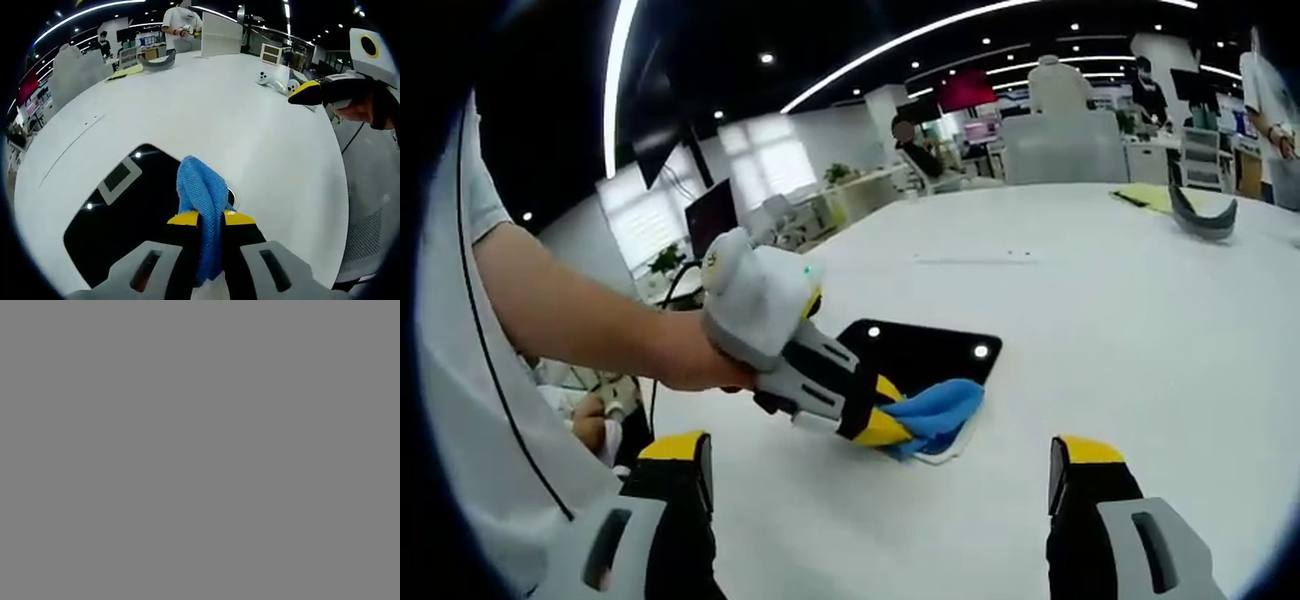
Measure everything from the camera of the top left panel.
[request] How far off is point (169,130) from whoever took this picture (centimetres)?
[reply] 21.6 centimeters
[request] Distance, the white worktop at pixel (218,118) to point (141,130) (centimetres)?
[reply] 14.4 centimeters
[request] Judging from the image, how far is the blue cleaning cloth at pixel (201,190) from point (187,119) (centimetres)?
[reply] 15.8 centimeters
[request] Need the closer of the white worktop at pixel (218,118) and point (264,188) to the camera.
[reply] point (264,188)
